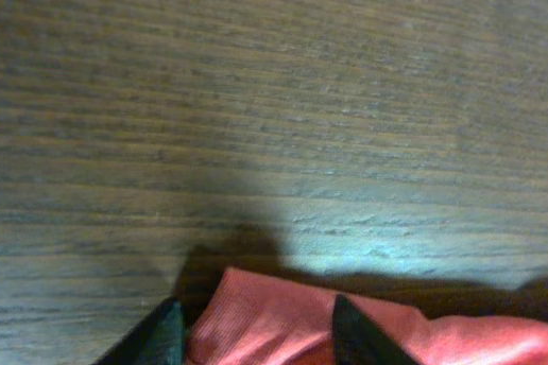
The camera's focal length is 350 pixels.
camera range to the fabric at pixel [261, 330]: 9.7cm
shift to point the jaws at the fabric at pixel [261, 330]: right by 0.2cm; down by 0.6cm
